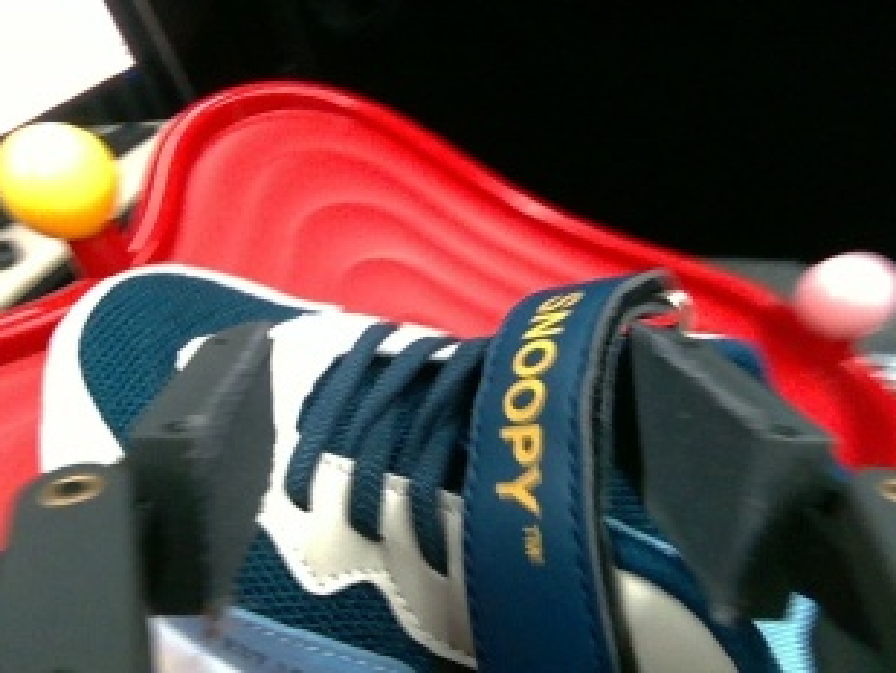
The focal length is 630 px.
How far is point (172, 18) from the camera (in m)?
1.503
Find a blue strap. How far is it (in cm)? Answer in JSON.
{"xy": [532, 424], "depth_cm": 9.7}
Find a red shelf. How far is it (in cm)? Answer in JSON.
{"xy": [358, 195], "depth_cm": 26.4}
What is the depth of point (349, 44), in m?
1.466
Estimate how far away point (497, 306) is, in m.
0.256
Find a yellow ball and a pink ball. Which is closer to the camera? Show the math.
Yellow ball: pixel (53, 181), depth ~ 16.8 cm
Pink ball: pixel (845, 291), depth ~ 22.7 cm
Comparison: 16.8 < 22.7
Closer to the camera: yellow ball
